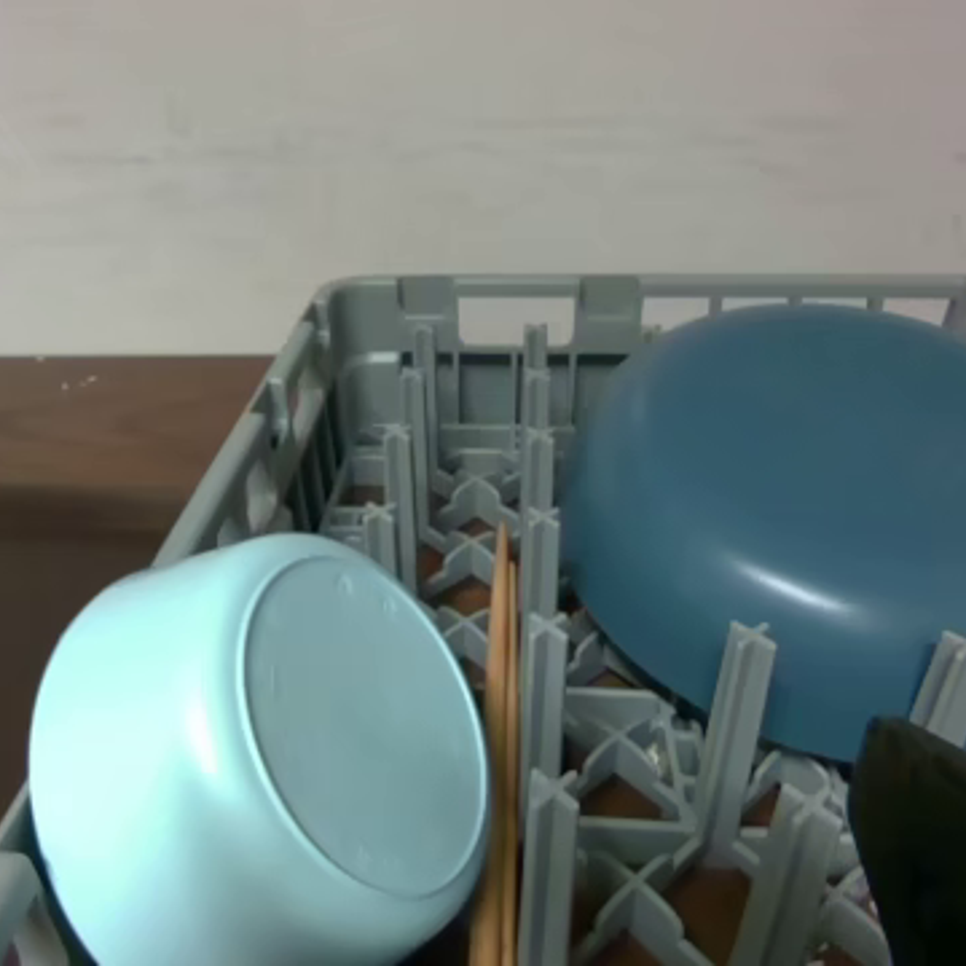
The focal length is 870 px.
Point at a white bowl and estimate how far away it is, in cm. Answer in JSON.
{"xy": [258, 752], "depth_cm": 17.1}
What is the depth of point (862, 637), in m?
0.24
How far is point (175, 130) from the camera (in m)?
0.56
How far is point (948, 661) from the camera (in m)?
0.22
